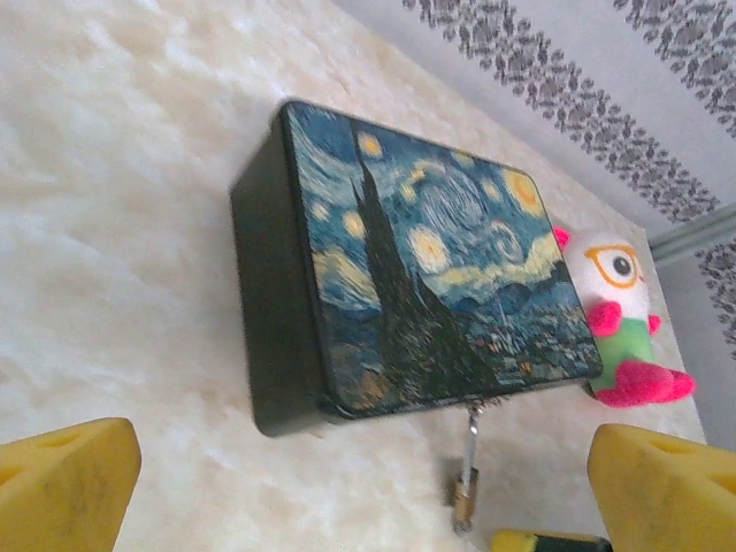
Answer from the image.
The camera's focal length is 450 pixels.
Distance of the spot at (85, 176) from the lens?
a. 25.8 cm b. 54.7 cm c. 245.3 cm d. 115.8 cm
a
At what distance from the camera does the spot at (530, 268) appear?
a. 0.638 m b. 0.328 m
b
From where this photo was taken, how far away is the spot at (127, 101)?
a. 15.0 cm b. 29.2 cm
b
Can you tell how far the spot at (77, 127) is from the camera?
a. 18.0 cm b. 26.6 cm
b
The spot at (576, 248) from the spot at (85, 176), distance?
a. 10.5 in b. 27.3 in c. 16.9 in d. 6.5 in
c
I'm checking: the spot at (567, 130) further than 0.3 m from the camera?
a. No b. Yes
b
